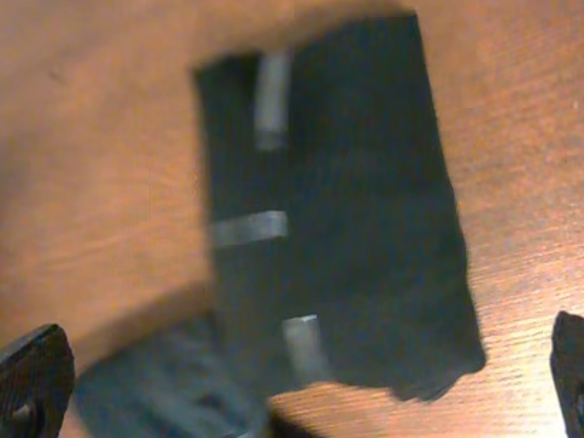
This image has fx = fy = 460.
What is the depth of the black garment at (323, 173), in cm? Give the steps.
Physical size ≈ 16.3 cm
Edge pixels: (301, 48), (360, 384)
Size in the image = √((360 − 301)² + (384 − 48)²) = 341 px
Distance from the camera = focal length × physical size / size in the image = 460 × 16.3 / 341 = 22.0 cm
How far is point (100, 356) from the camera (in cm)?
30.2
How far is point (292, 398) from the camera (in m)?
0.27
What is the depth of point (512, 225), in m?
0.24
